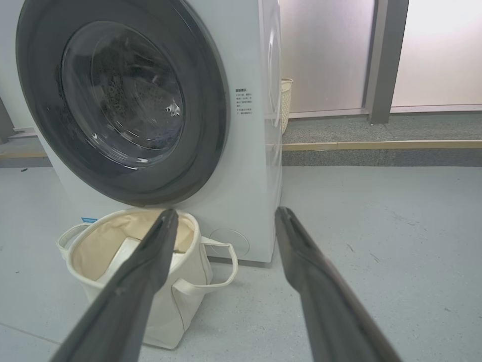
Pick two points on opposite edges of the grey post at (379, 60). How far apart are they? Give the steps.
True size: about 11.9 cm
Edge pixels: (370, 59), (398, 63)
Size in the image = sqrt((398 - 370)^2 + (63 - 59)^2) = 28 px
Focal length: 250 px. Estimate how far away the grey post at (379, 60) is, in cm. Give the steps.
Depth = focal length * true size / size in the image = 250 * 11.9 / 28 = 106.2 cm
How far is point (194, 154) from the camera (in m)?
0.518
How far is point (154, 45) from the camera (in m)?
0.447
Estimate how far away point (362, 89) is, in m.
1.247
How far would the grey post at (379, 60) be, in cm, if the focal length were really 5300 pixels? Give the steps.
Depth = focal length * true size / size in the image = 5300 * 11.9 / 28 = 2252.5 cm
